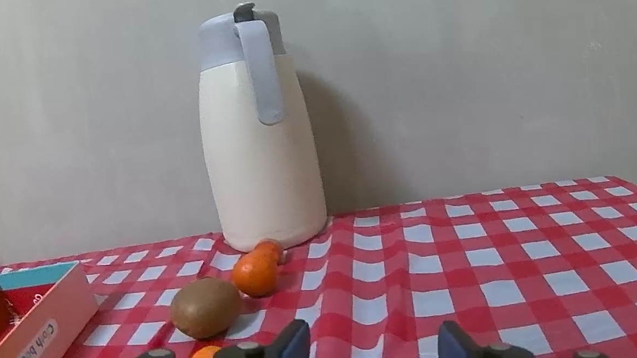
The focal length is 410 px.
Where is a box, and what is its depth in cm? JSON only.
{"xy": [31, 332], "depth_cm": 24.5}
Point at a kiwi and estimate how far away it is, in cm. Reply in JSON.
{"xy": [205, 308], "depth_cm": 28.8}
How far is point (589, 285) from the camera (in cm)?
29.2
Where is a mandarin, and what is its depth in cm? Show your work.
Pixel: (255, 273)
Endpoints: (254, 250), (254, 297)
Size in pixels = 297 - 250 = 47 px
True size: about 4.2 cm
Distance = focal length * true size / size in pixels = 410 * 4.2 / 47 = 36.6 cm
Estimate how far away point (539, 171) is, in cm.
56.4
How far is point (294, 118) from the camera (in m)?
0.413
